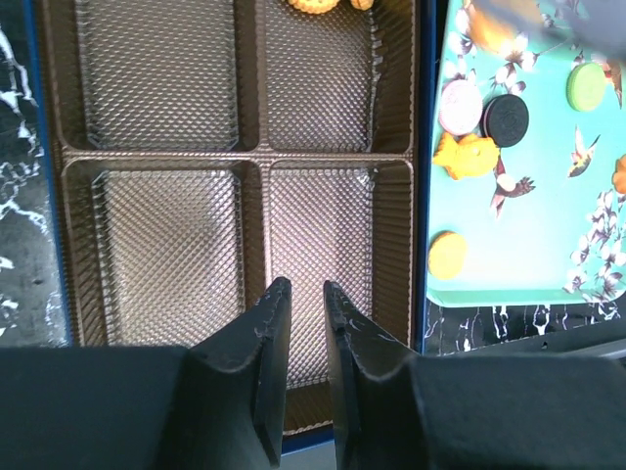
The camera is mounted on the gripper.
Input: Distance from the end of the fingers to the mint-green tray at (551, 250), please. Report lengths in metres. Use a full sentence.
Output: The gap from the gripper tips to the mint-green tray at (551, 250) is around 0.351 meters.
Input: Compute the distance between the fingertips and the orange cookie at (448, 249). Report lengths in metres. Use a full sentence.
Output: The orange cookie at (448, 249) is located 0.225 meters from the end effector's fingertips.
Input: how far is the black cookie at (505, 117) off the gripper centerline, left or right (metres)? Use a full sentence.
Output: The lateral move that lines the hand up with the black cookie at (505, 117) is 0.166 meters right.
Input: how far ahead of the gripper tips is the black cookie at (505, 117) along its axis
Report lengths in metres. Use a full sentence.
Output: The along-axis distance from the fingertips to the black cookie at (505, 117) works out to 0.212 meters.
